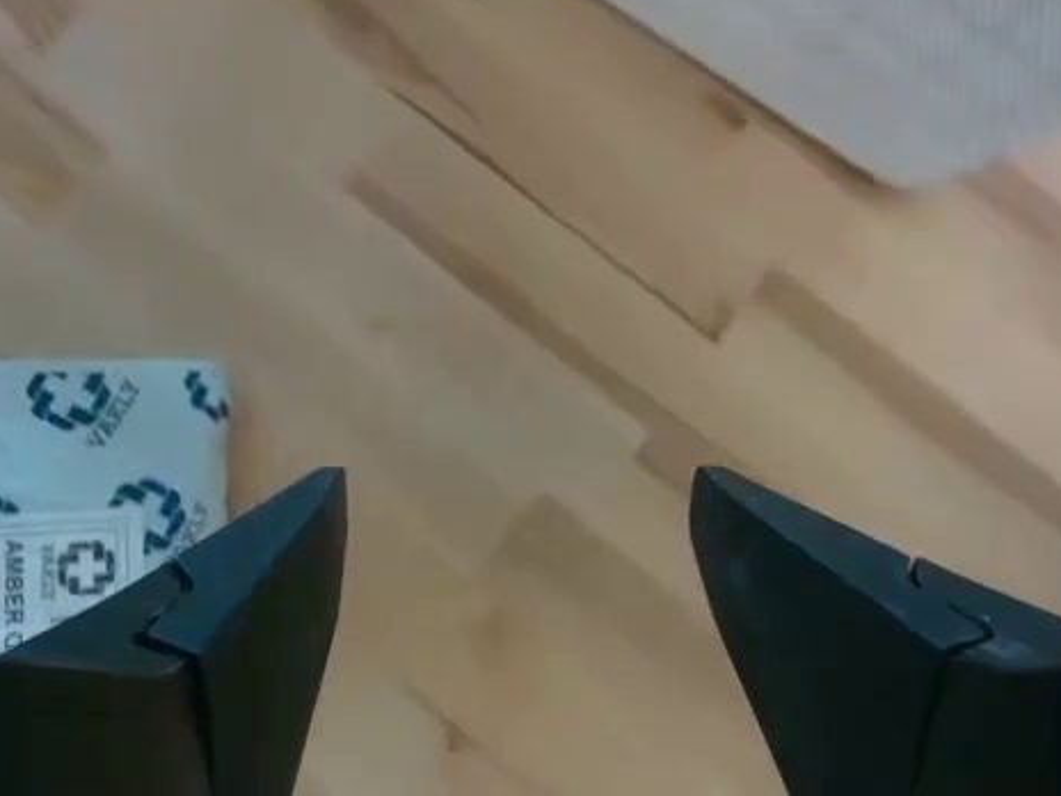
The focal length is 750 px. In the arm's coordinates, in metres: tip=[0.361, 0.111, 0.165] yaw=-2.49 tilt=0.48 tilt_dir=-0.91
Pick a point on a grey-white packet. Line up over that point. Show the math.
Grey-white packet: at (37, 534)
Going straight down, the gripper lands at: (497, 490)
Error right in the image: about -0.147 m
Error up in the image: about -0.013 m
Image right, in the arm's axes = (cos(yaw), sin(yaw)) = (cos(-2.49), sin(-2.49)) = (-0.795, -0.606)
Image up, in the arm's axes = (-sin(yaw), cos(yaw)) = (0.606, -0.795)
Move = error right * image right + error up * image up = -0.147 * (-0.795, -0.606) + (-0.013) * (0.606, -0.795) = (0.109, 0.099) m
Goal = tip + move = (0.361, 0.111) + (0.109, 0.099) = (0.470, 0.210) m
Length of the move = sqrt(0.109^2 + 0.099^2) = 0.147 m
Already lined up (within 0.02 m)? 0.147 >= 0.02, so no
